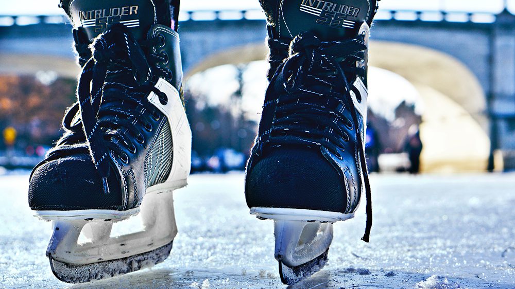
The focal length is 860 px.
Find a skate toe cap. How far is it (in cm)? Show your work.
Pixel: (295, 181)
Edges: (247, 176), (344, 186)
Apparent size = sqrt((344 - 247)^2 + (186 - 176)^2) = 98 px
Actual size ≈ 9.3 cm
Distance from the camera = focal length * actual size / apparent size = 860 * 9.3 / 98 = 81.6 cm
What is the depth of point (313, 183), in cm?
81.1
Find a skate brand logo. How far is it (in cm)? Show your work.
Pixel: (109, 17)
Edges: (80, 20), (137, 15)
Apparent size = sqrt((137 - 80)^2 + (20 - 15)^2) = 57 px
Actual size ≈ 6.2 cm
Distance from the camera = focal length * actual size / apparent size = 860 * 6.2 / 57 = 93.5 cm
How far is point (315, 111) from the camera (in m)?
0.866
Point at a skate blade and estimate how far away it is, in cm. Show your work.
Pixel: (111, 244)
Edges: (50, 263), (175, 223)
Apparent size = sqrt((175 - 50)^2 + (263 - 223)^2) = 131 px
Actual size ≈ 13.7 cm
Distance from the camera = focal length * actual size / apparent size = 860 * 13.7 / 131 = 89.9 cm
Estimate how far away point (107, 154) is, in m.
0.824
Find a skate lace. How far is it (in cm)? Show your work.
Pixel: (318, 98)
Edges: (302, 34), (362, 239)
Apparent size = sqrt((362 - 302)^2 + (239 - 34)^2) = 214 px
Actual size ≈ 21.8 cm
Distance from the camera = focal length * actual size / apparent size = 860 * 21.8 / 214 = 87.6 cm
